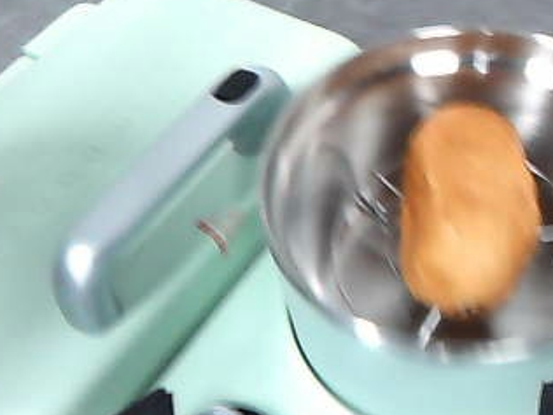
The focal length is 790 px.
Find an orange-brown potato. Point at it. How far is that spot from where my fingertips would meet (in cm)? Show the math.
Where the fingertips would meet: pixel (359, 412), depth ≈ 12.3 cm
Orange-brown potato: pixel (469, 191), depth ≈ 29.4 cm
Ahead = object depth - fingertip depth = 29.4 - 12.3 = 17.1 cm
Right of the fingertips ≈ 4.2 cm
Down from the fingertips ≈ -4.1 cm
Straight-line distance = √(ahead² + right² + down²) = √(17.1² + 4.2² + (-4.1)²) = 18.1 cm
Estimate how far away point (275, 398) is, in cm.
34.1
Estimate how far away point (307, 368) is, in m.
0.347
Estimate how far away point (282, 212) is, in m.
0.306
